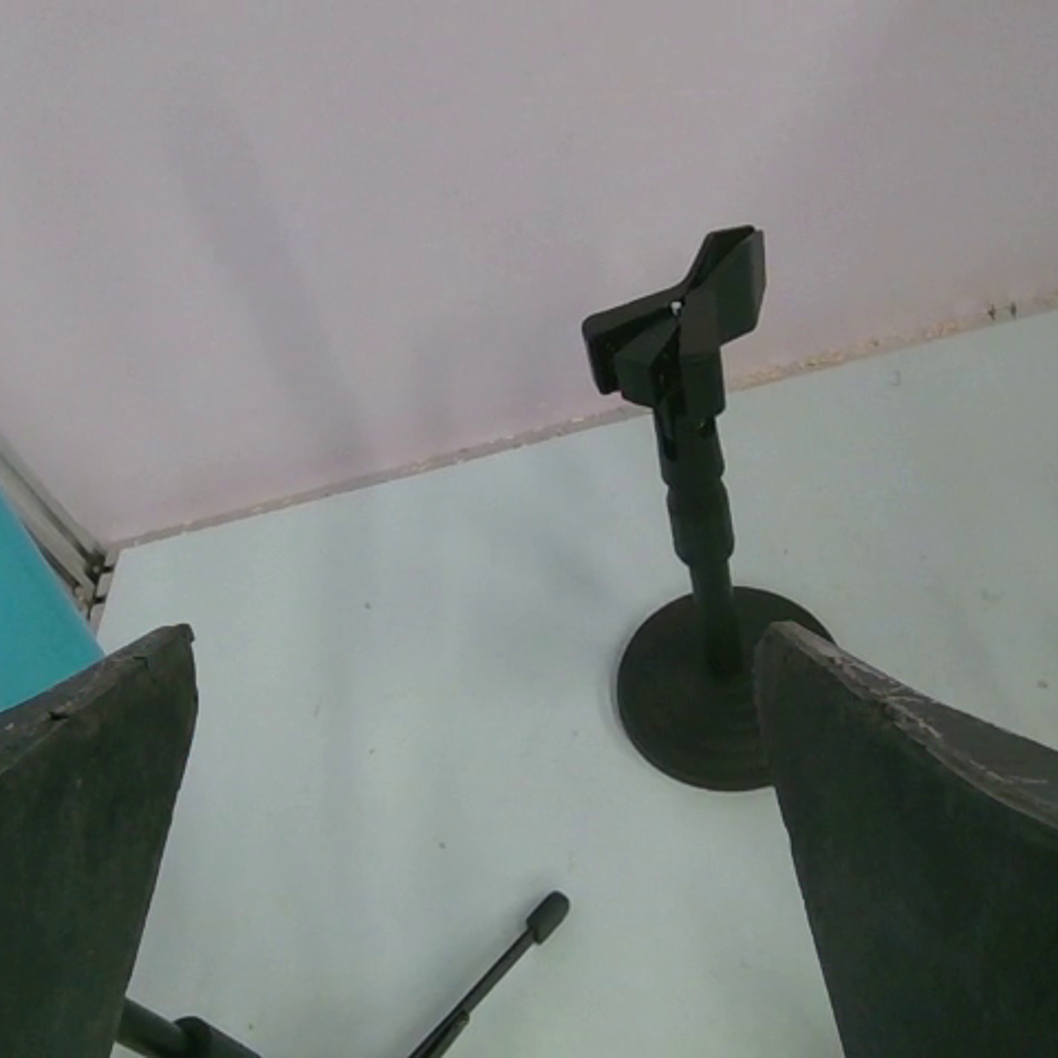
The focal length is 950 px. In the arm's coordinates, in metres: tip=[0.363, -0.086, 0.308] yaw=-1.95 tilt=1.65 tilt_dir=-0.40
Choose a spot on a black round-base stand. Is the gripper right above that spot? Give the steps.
Black round-base stand: at (688, 715)
Where the gripper would land: below the image
Error right in the image: about 0.020 m
Error up in the image: about 0.164 m
Image right, in the arm's axes = (cos(yaw), sin(yaw)) = (cos(-1.95), sin(-1.95)) = (-0.370, -0.929)
Image up, in the arm's axes = (-sin(yaw), cos(yaw)) = (0.929, -0.370)
Move = error right * image right + error up * image up = 0.020 * (-0.370, -0.929) + 0.164 * (0.929, -0.370) = (0.145, -0.079) m
Goal = tip + move = (0.363, -0.086) + (0.145, -0.079) = (0.508, -0.165) m
Length of the move = sqrt(0.145^2 + (-0.079)^2) = 0.165 m
Lined up (within 0.02 m)? 0.165 >= 0.02, so no
